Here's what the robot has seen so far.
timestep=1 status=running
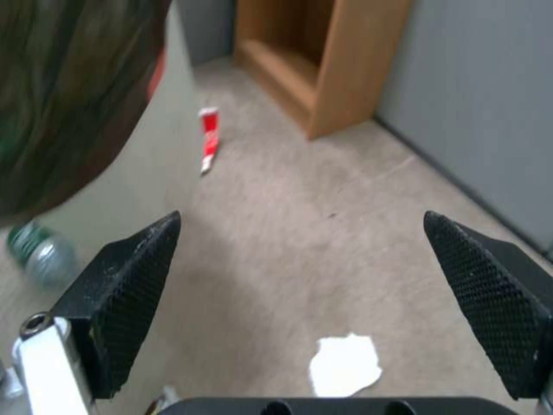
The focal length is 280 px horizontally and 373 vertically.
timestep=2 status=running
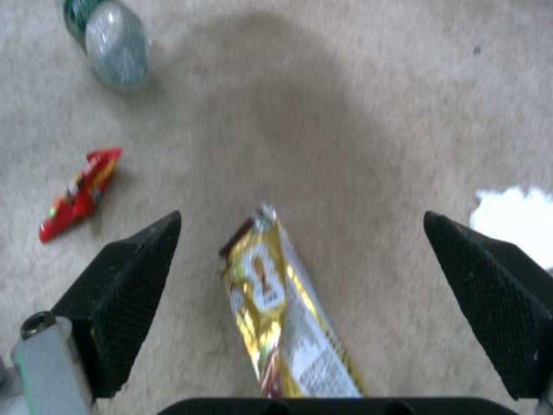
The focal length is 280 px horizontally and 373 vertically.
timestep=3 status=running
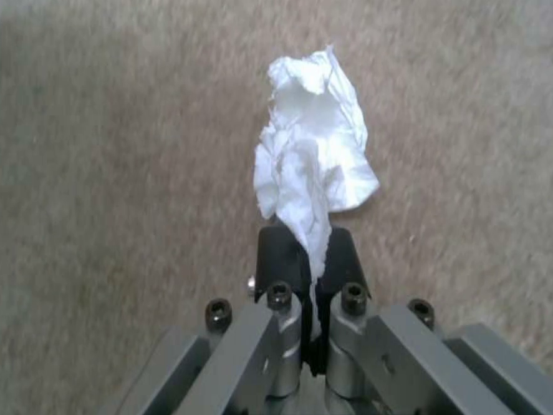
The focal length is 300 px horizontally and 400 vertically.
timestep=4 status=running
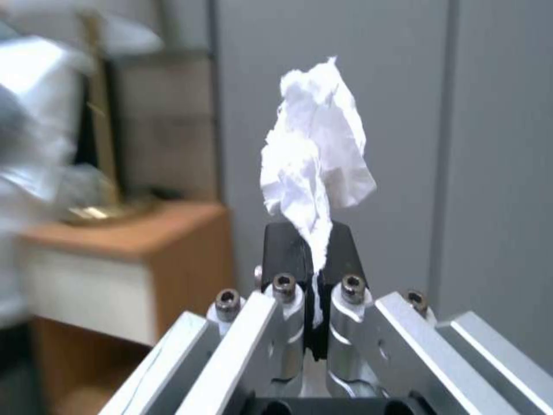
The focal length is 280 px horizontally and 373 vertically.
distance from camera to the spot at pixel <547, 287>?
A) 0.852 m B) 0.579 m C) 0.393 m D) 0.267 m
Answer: B
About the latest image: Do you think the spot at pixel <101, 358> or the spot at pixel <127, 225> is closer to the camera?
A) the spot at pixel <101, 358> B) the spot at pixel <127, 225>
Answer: B
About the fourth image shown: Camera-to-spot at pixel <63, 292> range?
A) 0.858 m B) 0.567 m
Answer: B
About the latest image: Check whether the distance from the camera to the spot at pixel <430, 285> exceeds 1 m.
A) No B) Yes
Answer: A
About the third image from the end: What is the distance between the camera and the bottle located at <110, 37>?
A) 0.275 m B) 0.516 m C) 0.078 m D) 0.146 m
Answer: A
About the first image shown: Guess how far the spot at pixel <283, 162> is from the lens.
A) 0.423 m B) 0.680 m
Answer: B
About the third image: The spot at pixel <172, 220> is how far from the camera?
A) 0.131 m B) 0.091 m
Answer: A
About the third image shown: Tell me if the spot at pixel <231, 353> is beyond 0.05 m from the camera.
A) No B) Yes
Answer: B
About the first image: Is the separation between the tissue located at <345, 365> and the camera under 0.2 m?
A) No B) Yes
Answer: A
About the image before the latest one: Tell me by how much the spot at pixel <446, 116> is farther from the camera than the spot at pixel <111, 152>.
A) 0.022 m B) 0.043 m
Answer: A
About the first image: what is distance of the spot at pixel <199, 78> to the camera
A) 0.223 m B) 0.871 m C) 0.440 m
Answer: B
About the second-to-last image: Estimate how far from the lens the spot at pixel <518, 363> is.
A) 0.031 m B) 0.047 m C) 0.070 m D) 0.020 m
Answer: C
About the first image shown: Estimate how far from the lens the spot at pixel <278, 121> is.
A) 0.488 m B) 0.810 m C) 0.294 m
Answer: B
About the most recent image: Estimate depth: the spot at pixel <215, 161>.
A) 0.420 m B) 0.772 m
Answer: B
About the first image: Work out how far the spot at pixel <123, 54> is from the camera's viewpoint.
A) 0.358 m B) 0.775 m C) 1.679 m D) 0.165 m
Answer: D
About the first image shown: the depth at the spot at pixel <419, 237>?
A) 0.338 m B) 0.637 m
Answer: B
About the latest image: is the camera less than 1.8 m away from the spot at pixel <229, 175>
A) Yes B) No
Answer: A
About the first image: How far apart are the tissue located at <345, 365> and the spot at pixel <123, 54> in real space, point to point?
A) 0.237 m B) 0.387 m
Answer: B
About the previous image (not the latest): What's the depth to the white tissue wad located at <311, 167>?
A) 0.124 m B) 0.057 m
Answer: A
